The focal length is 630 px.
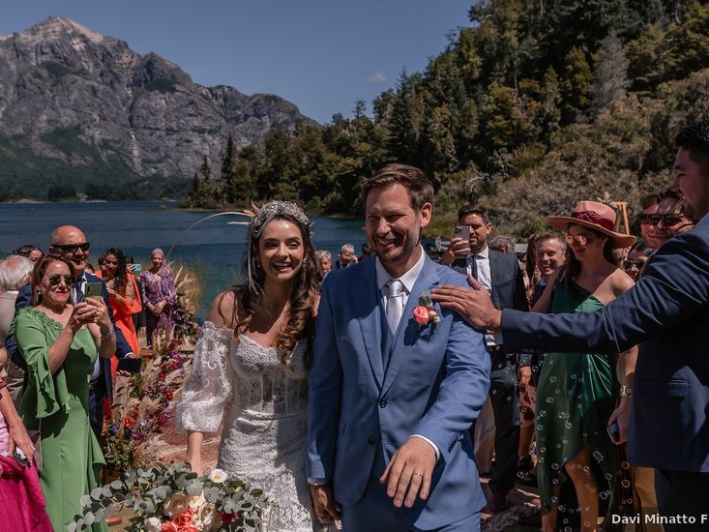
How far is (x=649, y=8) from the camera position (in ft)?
184

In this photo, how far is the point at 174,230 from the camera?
64282 millimetres

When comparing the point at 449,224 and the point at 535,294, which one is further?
the point at 449,224

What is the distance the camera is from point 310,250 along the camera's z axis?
296cm

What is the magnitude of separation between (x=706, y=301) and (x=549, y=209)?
31.2m

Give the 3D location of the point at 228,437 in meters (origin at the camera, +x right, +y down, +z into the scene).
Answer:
(-0.58, 0.79, 2.86)

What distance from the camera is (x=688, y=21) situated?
44.3 meters

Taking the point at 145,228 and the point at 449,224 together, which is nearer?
the point at 449,224

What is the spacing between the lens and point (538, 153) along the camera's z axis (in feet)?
157

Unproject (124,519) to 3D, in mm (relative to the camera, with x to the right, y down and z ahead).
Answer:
(-1671, 1843, 4518)

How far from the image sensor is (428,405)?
93.2 inches

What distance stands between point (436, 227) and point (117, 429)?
35908 mm

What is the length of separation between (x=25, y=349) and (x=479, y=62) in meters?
67.8

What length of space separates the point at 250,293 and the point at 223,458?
2.48 feet

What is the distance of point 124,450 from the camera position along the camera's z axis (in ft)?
16.7

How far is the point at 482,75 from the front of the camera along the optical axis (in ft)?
218

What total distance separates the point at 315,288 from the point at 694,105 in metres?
29.8

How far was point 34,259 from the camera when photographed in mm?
6588

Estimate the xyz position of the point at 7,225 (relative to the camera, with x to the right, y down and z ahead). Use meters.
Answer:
(-42.56, -4.91, 75.87)

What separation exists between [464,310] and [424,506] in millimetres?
734

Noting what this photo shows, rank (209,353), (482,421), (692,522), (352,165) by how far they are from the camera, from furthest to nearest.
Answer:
(352,165) > (482,421) > (209,353) > (692,522)

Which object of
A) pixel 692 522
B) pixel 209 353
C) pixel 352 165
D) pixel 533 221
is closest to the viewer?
pixel 692 522

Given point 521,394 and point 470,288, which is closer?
point 470,288
